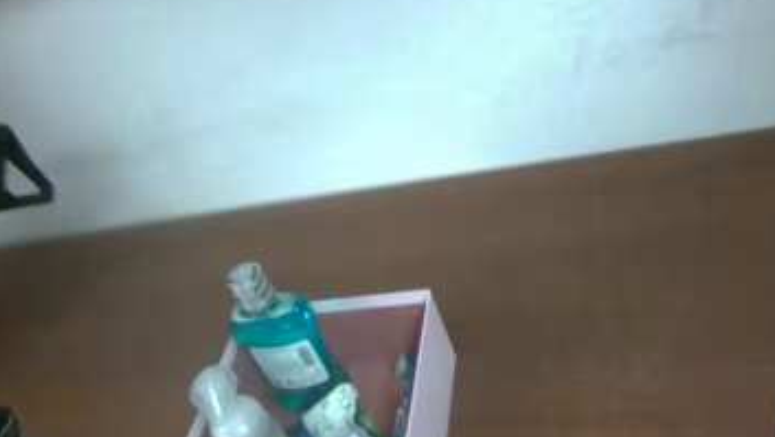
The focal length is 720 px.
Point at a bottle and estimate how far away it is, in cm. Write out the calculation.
Position in the image: (273, 317)
Edges: (251, 351), (311, 310)
Size in the image = sqrt((311 - 251)^2 + (351 - 310)^2) = 73 px
Real size: about 6.6 cm
Depth = focal length * real size / size in the image = 720 * 6.6 / 73 = 65.1 cm
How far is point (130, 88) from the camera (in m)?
0.961
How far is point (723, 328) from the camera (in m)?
0.615
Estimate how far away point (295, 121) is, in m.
0.941
